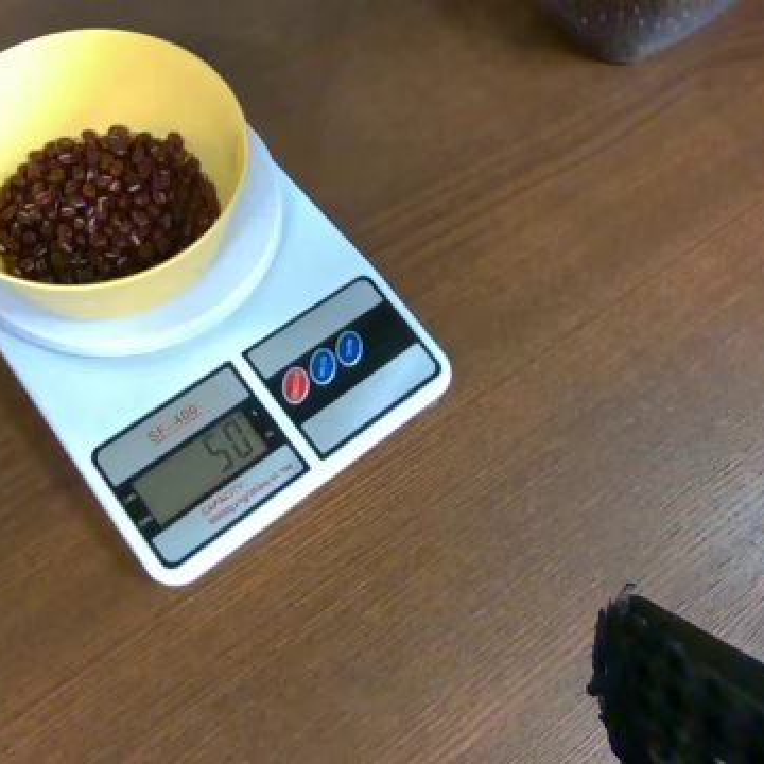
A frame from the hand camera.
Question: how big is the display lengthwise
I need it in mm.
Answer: ~52mm

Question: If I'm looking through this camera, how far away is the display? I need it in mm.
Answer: ~278mm

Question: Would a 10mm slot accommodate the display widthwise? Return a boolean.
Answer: False

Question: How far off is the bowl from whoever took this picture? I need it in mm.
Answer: ~285mm

